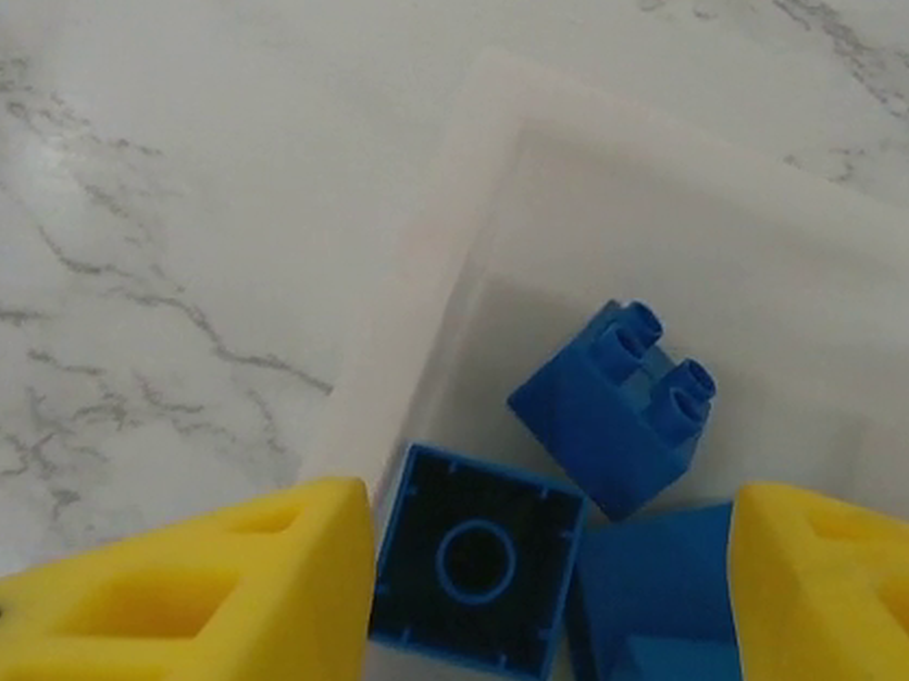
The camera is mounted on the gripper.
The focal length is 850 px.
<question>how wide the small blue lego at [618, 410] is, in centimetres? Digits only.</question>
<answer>3.3</answer>
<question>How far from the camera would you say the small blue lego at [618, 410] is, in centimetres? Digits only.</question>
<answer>16.7</answer>
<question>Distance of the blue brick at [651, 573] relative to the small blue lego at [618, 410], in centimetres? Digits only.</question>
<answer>3.1</answer>
